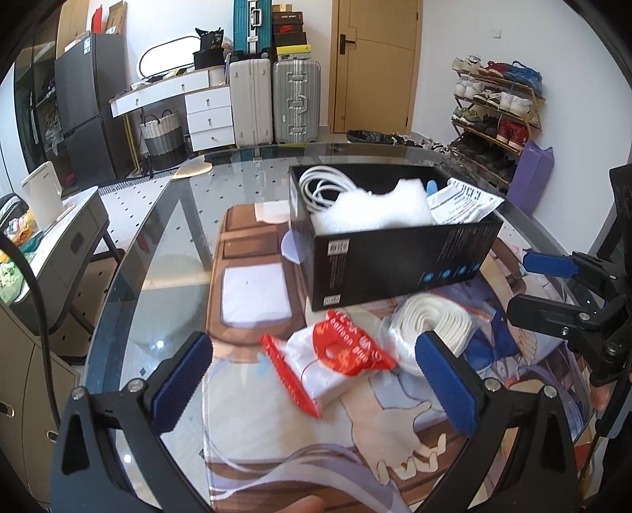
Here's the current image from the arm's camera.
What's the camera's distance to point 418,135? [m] 2.11
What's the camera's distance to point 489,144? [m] 1.25
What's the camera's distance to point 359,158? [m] 0.48
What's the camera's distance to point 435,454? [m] 0.10
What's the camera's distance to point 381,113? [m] 2.10
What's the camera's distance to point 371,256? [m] 0.16
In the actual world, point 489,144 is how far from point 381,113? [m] 1.23
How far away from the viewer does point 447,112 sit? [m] 1.66
